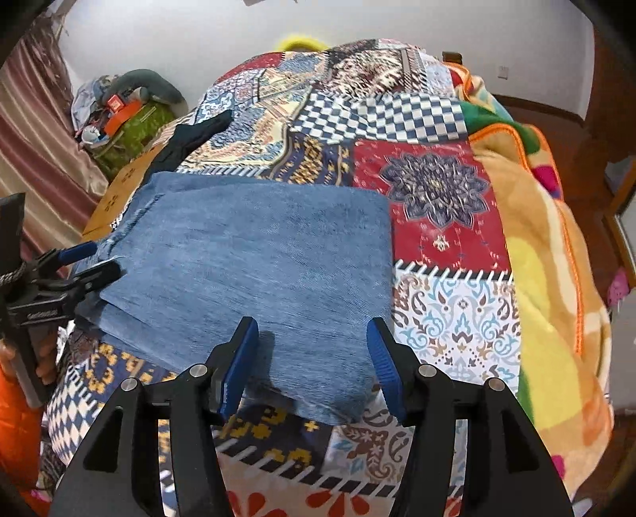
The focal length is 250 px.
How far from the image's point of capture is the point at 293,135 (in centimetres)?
27.4

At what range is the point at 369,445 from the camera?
10.3cm

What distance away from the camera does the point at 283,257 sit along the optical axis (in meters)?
0.163

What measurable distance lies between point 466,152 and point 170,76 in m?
1.770

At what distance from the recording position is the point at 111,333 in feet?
0.410

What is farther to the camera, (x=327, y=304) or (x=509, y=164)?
(x=509, y=164)

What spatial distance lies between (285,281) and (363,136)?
0.839 ft

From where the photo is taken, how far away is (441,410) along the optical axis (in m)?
0.055

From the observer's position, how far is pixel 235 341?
9.4 centimetres

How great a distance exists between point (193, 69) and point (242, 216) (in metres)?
1.629

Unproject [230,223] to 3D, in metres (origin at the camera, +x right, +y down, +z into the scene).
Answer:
(-0.063, -0.032, 0.183)

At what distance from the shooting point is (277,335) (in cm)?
12.8

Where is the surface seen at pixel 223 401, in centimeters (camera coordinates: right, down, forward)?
(-2.7, 4.3, 6.5)

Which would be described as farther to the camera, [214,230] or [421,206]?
[421,206]

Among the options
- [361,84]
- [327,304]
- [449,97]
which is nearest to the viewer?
[327,304]

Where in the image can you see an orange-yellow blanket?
(549, 278)

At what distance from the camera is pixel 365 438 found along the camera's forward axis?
10.6 cm

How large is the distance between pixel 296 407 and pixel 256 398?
0.022 metres
